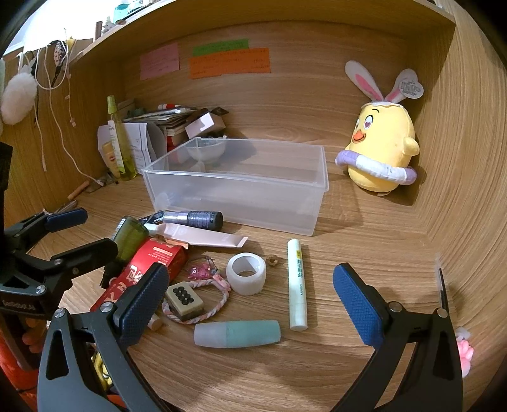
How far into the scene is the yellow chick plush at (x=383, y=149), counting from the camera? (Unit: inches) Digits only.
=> 9.8
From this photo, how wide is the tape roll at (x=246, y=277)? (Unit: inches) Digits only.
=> 1.5
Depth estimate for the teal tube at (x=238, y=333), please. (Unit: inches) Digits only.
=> 5.3
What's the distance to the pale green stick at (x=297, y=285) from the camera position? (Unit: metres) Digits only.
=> 0.171
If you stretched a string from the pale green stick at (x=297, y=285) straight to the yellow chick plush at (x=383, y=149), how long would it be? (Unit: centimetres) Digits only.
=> 25.1
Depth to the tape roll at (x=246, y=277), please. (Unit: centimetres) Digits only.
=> 17.0
